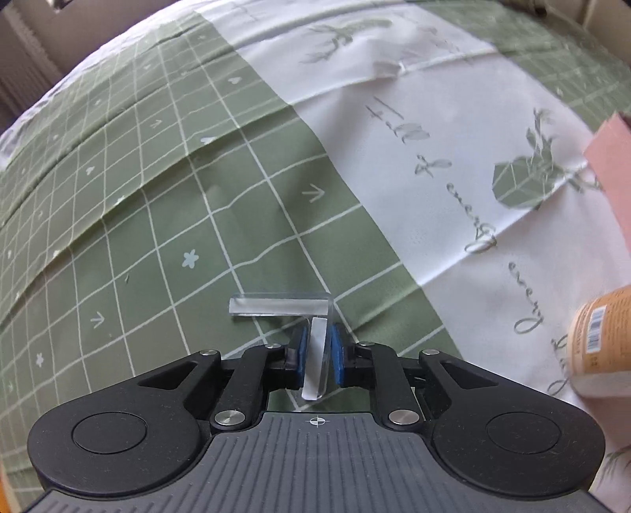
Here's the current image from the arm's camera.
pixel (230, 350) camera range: 16.4 cm
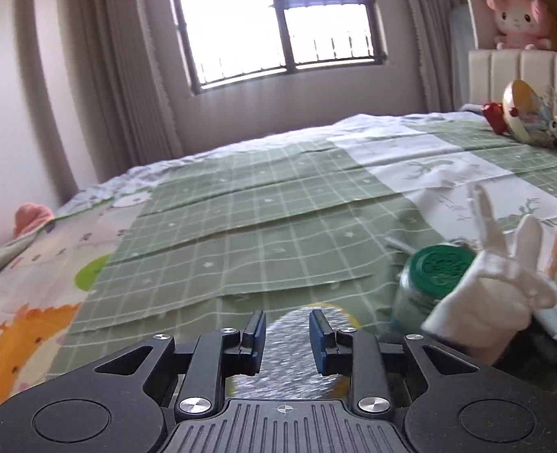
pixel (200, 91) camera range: 194.8 cm
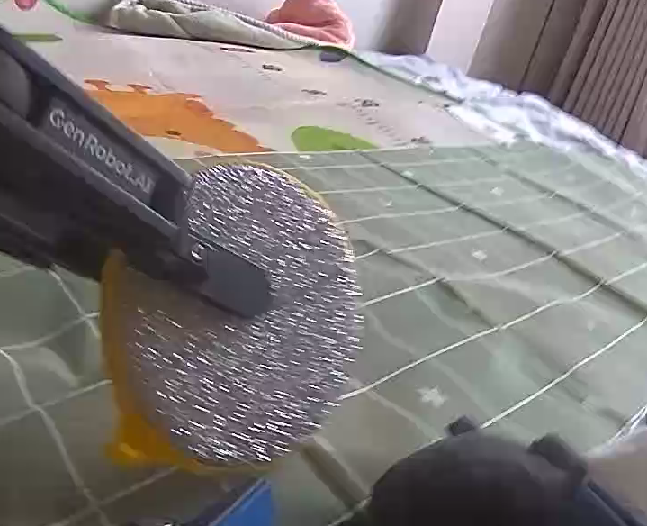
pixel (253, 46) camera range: 112.5 cm
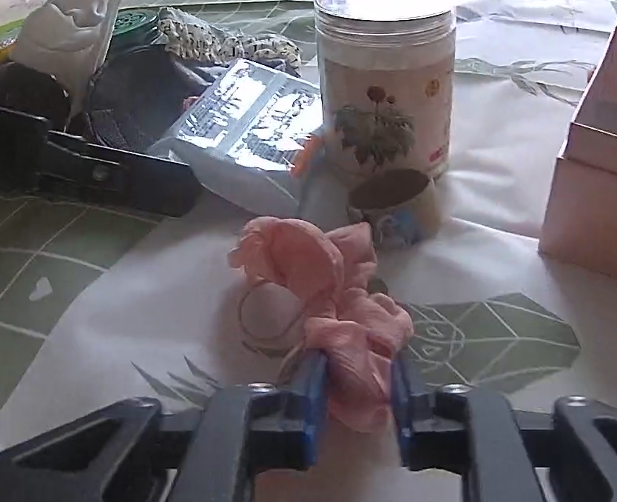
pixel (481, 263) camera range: 24.2 cm
